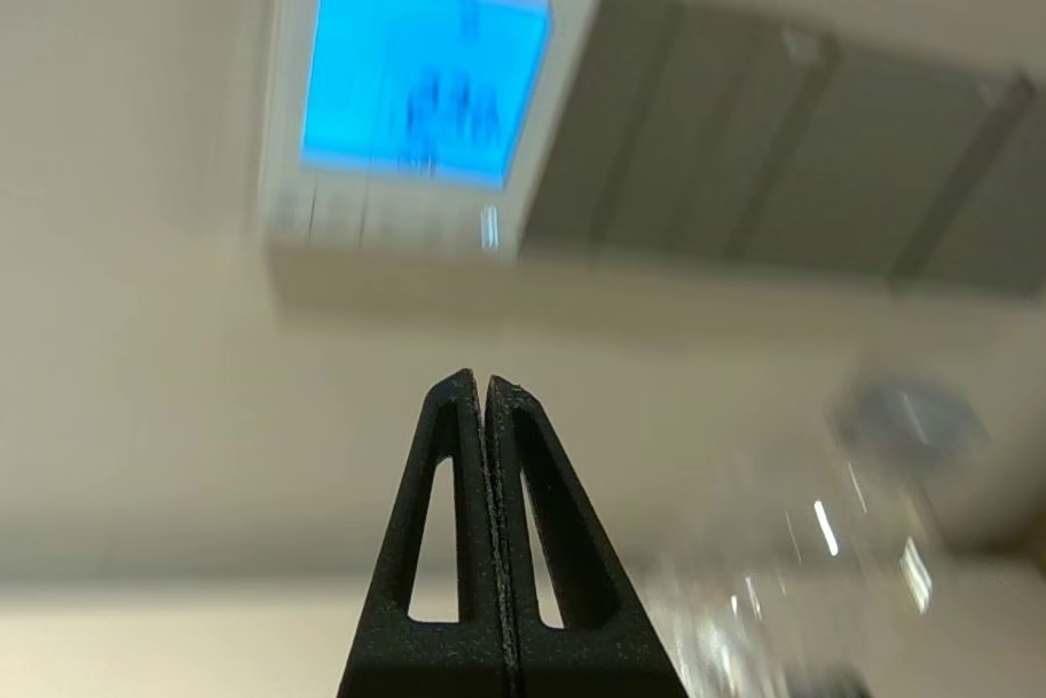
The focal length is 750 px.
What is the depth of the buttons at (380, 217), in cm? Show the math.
True span: about 8.2 cm
Opposite edges: (266, 208), (502, 227)
Span in pixels = sqrt((502 - 266)^2 + (227 - 208)^2) = 237 px
Distance = focal length * true span / span in pixels = 750 * 8.2 / 237 = 25.9 cm
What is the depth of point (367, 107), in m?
0.228
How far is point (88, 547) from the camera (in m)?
0.350
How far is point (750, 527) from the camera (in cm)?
45.2
